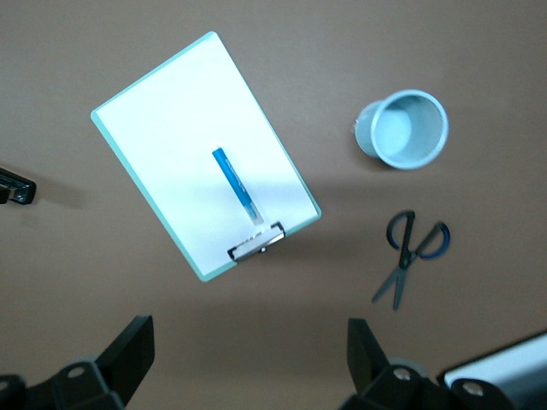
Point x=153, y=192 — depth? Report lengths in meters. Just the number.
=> 0.507
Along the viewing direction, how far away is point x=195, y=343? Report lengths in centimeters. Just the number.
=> 55.9
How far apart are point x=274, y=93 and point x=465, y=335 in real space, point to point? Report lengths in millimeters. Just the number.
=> 494
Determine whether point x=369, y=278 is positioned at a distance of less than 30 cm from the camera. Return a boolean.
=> false
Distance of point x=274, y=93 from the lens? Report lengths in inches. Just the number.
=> 18.7
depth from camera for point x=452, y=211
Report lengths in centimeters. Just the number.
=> 50.1
